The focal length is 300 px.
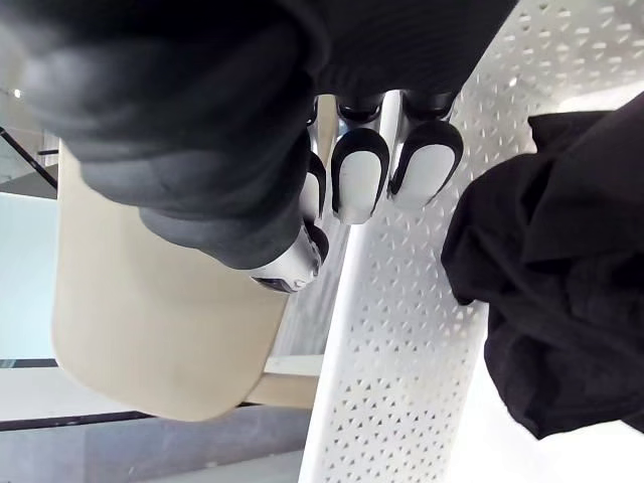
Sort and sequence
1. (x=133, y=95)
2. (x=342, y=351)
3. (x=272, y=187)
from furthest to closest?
(x=342, y=351), (x=272, y=187), (x=133, y=95)

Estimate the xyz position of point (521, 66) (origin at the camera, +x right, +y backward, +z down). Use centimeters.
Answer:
(12.4, -18.0, -11.2)

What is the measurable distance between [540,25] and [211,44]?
7.26 inches

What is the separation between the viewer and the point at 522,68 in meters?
0.182

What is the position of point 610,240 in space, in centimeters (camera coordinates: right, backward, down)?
(12.8, -13.0, -0.5)

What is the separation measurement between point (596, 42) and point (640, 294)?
0.408 ft

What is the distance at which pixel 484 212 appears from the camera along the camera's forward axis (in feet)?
0.601

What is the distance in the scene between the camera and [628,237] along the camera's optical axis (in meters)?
0.125

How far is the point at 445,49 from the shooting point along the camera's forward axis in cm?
6.4

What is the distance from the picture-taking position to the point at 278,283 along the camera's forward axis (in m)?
0.094

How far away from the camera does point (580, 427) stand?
157 mm

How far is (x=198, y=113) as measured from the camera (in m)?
0.040

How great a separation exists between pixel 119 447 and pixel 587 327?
46.4 cm

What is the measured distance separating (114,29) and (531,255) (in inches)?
7.06

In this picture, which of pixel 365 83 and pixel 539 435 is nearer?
pixel 365 83

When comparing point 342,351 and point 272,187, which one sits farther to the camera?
point 342,351

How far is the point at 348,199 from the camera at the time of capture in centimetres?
11.5
